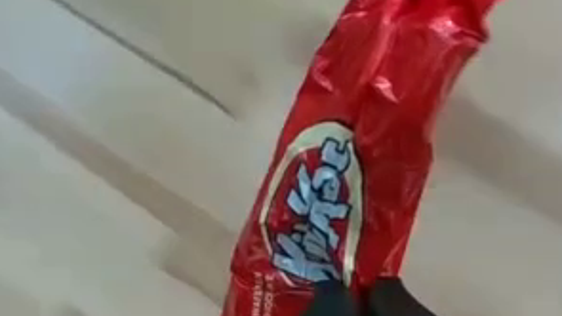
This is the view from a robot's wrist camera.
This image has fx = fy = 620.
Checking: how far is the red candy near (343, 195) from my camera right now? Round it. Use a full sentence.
Looking through the camera, the red candy near (343, 195) is about 10 centimeters away.

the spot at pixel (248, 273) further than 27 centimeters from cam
no

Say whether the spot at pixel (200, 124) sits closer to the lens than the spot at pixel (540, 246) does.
no

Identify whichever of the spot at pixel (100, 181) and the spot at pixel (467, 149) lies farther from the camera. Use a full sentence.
Of the spot at pixel (100, 181) and the spot at pixel (467, 149), the one with the larger depth is the spot at pixel (100, 181).

